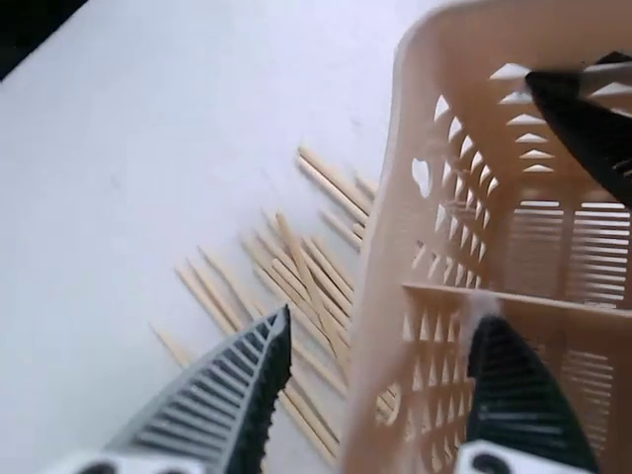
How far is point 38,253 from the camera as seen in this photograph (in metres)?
0.335

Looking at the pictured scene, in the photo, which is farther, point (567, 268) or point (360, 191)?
point (360, 191)

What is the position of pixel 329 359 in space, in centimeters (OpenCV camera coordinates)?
(0.7, 7.1, 26.2)

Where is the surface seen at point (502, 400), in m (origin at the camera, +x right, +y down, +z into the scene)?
(0.038, 0.033, 0.091)

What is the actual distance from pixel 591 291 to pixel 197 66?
297 mm

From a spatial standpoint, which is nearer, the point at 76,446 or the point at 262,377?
the point at 262,377

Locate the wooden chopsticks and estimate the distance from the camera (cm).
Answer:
[296, 267], 28.0 cm

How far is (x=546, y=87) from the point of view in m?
0.157

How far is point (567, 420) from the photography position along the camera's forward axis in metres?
0.086

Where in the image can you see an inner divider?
(513, 296)

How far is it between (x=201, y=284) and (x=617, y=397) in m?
0.236

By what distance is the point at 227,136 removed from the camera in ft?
1.035

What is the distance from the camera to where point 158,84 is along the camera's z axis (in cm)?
34.3

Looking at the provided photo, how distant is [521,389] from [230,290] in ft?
0.714

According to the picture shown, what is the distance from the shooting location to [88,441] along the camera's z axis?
291 mm

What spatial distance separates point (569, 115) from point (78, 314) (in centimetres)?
31.5

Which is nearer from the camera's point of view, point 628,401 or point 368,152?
point 628,401

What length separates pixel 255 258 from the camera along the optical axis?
0.289 m

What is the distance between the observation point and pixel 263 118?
12.24 inches
